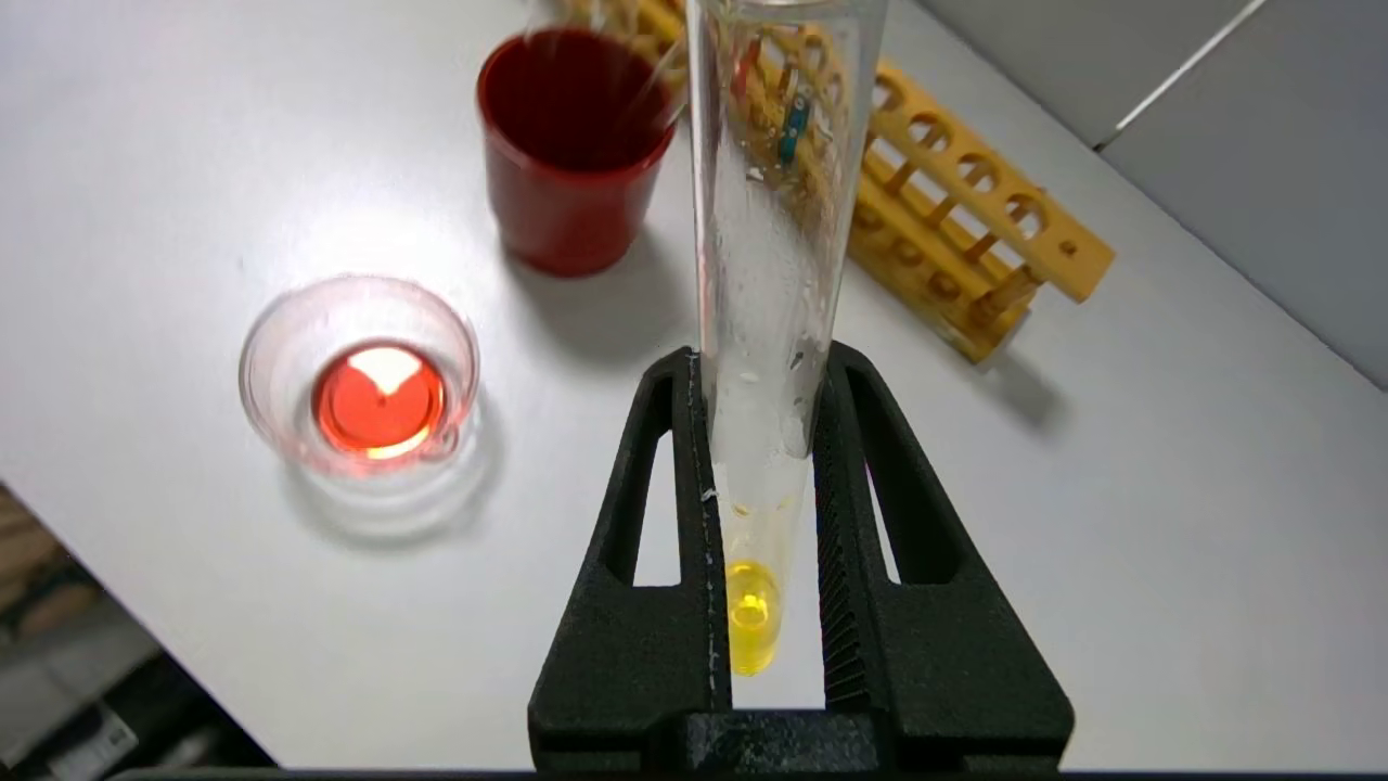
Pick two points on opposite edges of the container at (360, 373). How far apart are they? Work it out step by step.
Real size ≈ 8.4 cm
Edges: (358, 276), (358, 477)
Size in the image = 477 − 276 = 201 px
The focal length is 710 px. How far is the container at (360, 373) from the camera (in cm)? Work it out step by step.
Depth = focal length × real size ÷ size in the image = 710 × 8.4 ÷ 201 = 29.7 cm
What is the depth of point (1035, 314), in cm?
42.3
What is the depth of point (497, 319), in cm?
34.0
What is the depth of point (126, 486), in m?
0.277
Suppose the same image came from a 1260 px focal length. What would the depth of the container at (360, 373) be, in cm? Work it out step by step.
Depth = focal length × real size ÷ size in the image = 1260 × 8.4 ÷ 201 = 52.7 cm
